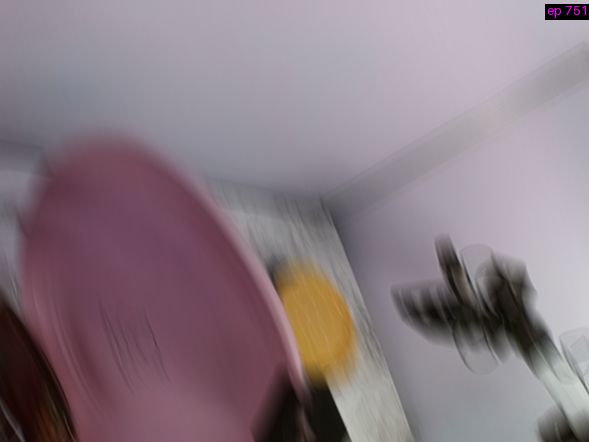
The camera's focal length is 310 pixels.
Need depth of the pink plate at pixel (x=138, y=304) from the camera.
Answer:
About 13.3 cm from the camera.
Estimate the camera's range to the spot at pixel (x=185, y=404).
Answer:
Roughly 12.8 cm.
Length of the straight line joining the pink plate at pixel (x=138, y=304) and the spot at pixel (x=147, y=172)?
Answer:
Estimated: 6.6 cm.
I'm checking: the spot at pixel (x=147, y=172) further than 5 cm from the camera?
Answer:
yes
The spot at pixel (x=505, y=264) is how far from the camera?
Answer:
It's roughly 62.3 cm from the lens.
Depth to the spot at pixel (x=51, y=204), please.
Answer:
Around 13.2 cm.
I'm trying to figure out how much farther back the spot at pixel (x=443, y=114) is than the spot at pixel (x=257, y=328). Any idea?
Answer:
It's 51.1 cm farther away.
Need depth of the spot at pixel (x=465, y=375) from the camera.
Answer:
Looks like 64.4 cm.
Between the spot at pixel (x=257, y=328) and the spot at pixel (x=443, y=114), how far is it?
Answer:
The distance is about 67.4 cm.
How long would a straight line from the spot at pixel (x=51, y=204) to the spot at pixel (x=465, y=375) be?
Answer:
About 84.2 cm.
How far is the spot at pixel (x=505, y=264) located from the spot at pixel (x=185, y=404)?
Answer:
The distance is about 73.4 cm.
